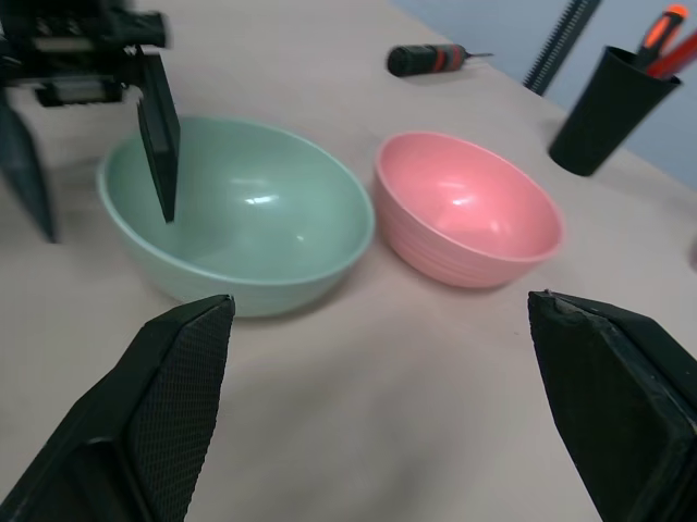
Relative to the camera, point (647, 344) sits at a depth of 67 mm.
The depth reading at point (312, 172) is 286 mm.
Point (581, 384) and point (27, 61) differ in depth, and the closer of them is point (581, 384).
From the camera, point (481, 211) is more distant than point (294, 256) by 73 mm.
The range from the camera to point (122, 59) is 197 mm.
